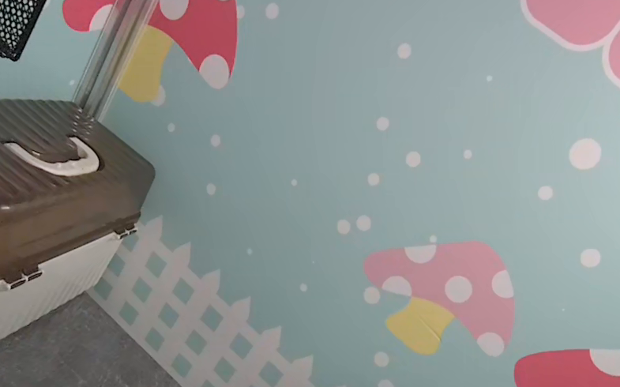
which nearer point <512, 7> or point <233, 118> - Point <512, 7>
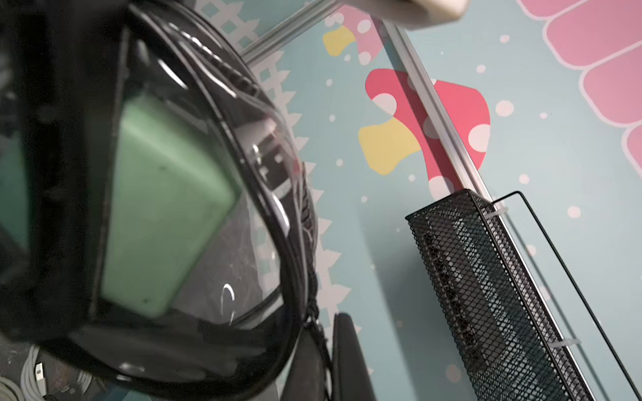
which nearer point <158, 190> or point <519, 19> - Point <158, 190>
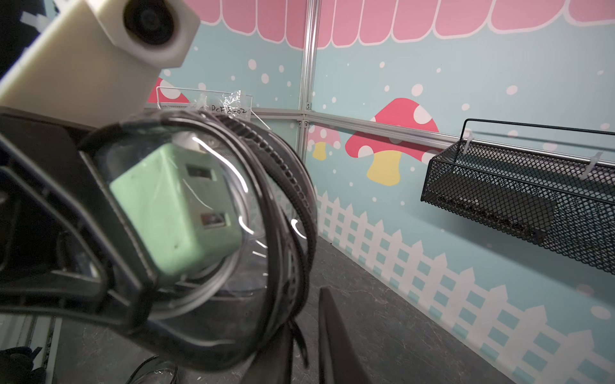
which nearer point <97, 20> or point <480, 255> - Point <97, 20>
